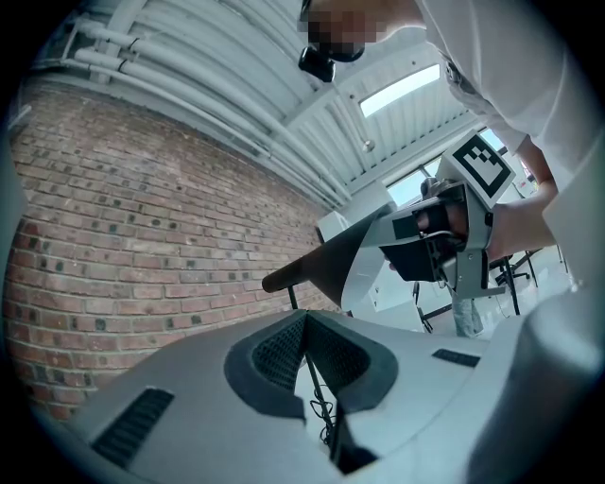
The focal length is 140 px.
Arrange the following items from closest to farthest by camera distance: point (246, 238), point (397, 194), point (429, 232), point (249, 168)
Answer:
point (429, 232), point (246, 238), point (249, 168), point (397, 194)

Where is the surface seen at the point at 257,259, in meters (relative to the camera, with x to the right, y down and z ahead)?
(-0.286, 0.120, 0.848)

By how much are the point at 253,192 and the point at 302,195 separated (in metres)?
1.035

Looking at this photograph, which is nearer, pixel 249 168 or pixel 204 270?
pixel 204 270

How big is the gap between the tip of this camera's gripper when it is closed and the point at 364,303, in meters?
1.441

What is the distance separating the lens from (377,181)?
2.636 m

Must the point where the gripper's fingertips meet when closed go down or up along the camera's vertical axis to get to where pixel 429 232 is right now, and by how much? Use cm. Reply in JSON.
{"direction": "up", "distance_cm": 6.1}

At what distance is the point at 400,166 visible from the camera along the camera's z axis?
7.767 feet

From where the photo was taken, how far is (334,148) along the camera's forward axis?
6.619 feet

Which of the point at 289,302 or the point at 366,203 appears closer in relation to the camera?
the point at 289,302

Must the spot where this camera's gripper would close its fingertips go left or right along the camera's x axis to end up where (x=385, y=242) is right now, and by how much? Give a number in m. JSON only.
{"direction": "right", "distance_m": 0.071}

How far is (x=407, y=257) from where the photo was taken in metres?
0.136

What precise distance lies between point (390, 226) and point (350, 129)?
2392 millimetres

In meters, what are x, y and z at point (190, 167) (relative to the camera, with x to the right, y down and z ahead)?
(-0.717, -0.458, 0.700)

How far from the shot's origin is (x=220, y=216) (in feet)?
2.509

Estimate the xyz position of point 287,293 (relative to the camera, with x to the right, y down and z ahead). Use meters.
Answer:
(-0.108, 0.357, 0.911)

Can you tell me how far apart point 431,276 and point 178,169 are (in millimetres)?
1110

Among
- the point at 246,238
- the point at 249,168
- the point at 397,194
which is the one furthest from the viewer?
the point at 397,194

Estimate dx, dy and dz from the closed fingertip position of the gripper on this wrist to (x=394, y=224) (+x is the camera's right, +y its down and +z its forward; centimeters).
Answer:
(7.6, -6.8, 0.9)

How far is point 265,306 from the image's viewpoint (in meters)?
0.729

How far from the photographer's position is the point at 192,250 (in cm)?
55.4

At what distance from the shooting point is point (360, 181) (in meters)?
2.756

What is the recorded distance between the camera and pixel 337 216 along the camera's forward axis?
1.660 m

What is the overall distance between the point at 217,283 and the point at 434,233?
2.426 ft

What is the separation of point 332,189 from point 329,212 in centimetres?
47.0

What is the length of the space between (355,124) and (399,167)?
4.495 ft

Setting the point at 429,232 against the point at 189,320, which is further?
the point at 189,320
